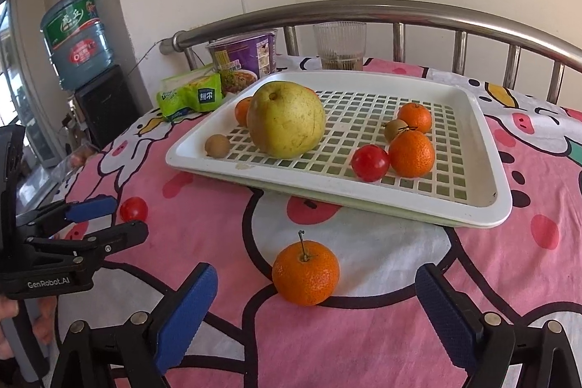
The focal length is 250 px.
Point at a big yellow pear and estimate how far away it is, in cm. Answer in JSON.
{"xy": [285, 118], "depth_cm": 19.1}
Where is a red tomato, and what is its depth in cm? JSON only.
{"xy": [134, 207], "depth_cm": 19.9}
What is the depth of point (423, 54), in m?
1.278
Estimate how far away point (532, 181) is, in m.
0.195
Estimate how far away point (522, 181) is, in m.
0.196
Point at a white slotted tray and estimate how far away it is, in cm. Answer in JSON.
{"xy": [466, 191], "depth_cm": 18.4}
